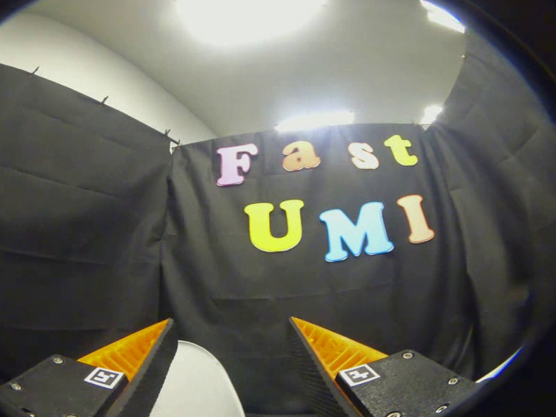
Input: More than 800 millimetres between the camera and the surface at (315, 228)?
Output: Yes.
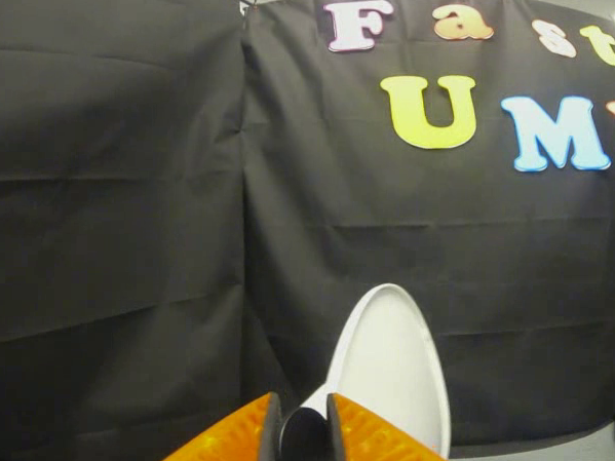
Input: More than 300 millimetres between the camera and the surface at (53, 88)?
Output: Yes.
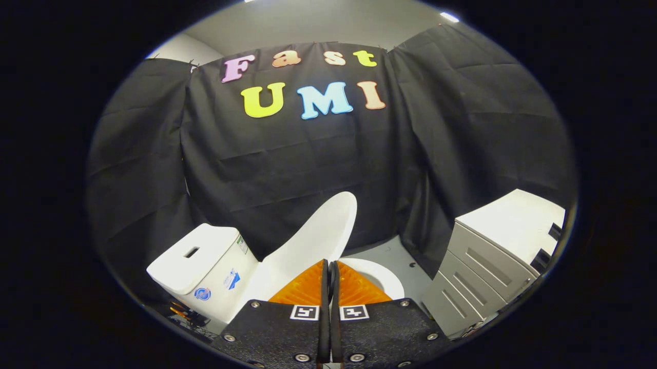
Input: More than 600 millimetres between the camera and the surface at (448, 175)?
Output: Yes.
